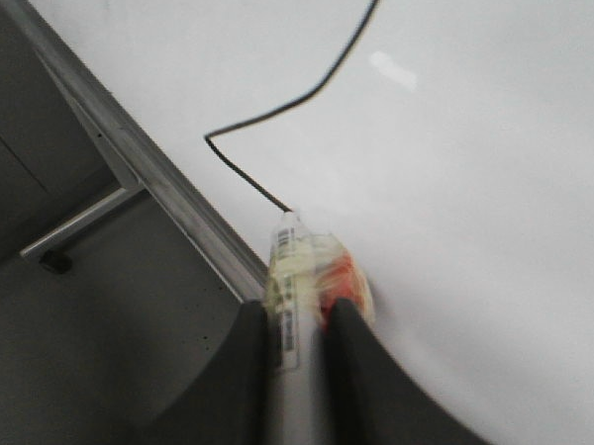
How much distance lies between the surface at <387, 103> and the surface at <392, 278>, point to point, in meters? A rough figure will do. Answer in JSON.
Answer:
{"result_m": 0.06}
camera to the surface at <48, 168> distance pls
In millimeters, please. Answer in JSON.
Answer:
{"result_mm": 1146}
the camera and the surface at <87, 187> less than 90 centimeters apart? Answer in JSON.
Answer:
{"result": false}
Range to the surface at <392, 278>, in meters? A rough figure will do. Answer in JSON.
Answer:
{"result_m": 0.17}
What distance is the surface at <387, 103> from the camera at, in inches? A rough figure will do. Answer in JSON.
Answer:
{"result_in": 6}
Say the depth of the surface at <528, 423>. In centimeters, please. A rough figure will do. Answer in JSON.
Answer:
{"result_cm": 14}
